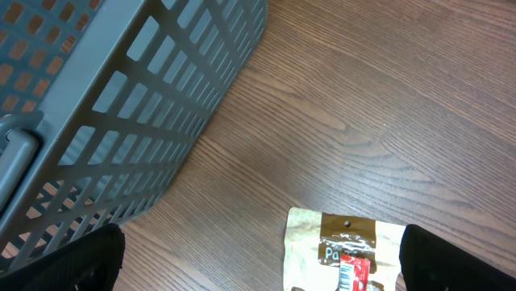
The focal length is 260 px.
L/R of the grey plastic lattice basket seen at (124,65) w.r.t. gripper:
left
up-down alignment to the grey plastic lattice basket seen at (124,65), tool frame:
up: 4.9cm
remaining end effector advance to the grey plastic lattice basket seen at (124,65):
7.7cm
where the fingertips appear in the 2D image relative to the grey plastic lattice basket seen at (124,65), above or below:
below
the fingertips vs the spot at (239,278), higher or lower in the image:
higher
